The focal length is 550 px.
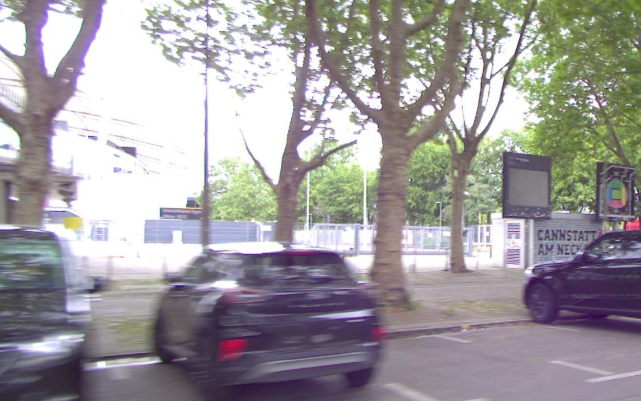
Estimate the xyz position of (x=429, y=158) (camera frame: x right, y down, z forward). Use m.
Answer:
(12.93, -4.79, 64.14)

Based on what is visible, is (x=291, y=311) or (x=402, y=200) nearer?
(x=291, y=311)

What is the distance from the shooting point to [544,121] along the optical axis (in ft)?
96.3

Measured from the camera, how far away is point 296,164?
1889 cm

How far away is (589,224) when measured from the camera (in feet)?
86.0

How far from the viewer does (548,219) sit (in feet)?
82.4

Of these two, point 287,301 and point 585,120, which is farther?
point 585,120

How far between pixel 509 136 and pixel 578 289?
54.9 meters

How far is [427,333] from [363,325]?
4047mm

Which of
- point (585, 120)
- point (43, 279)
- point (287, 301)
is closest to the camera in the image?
point (287, 301)

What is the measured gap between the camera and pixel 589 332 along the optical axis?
860cm

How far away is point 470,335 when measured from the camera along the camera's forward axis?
8662 mm

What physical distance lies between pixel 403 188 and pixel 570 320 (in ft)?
14.1

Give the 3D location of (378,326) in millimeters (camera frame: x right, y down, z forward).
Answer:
(576, 1193, 5376)

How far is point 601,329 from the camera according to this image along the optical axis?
8.75 m

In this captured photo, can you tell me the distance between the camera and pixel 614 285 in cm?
886

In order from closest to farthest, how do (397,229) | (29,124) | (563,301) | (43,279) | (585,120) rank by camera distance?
(43,279) → (563,301) → (397,229) → (29,124) → (585,120)

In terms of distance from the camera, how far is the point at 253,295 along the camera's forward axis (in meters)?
5.00

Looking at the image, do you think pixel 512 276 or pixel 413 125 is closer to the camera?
pixel 413 125

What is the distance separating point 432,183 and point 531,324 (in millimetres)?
57433

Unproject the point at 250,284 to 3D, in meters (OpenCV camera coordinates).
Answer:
(-0.61, 0.71, 5.01)

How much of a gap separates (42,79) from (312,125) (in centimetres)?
780

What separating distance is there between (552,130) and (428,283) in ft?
68.1
